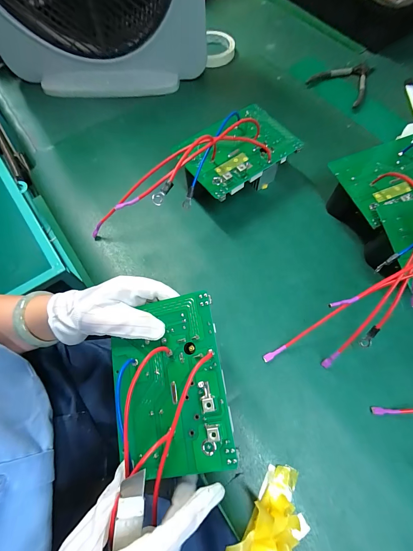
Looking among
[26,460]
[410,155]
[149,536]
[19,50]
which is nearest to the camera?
[149,536]

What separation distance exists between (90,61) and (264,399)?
2.033 feet

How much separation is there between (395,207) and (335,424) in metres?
0.267

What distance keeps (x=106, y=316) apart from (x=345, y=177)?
34.7cm

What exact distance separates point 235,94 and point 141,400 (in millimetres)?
586

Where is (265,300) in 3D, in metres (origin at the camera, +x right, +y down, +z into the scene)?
(0.079, 0.035, 0.349)

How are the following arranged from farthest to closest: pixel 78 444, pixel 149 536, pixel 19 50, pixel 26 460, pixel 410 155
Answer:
pixel 19 50 → pixel 410 155 → pixel 78 444 → pixel 26 460 → pixel 149 536

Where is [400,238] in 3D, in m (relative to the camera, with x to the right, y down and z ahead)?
(0.234, -0.043, 0.316)

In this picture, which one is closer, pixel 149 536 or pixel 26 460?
pixel 149 536

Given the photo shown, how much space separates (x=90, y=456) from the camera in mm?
331

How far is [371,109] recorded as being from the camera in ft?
1.634

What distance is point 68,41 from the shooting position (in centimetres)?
48.4

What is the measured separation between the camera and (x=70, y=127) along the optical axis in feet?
1.642

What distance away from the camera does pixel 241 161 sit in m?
0.380

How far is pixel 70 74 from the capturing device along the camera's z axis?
517mm

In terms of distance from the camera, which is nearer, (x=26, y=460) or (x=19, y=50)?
(x=26, y=460)

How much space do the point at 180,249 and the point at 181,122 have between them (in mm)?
264

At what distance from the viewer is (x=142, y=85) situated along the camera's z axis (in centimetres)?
52.7

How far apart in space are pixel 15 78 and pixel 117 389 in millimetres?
633

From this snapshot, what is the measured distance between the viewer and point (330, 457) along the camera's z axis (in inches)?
10.46

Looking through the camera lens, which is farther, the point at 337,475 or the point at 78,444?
the point at 78,444

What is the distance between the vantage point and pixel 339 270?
359 mm

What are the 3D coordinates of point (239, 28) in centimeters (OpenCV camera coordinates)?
(7.9, -56.7, 66.2)
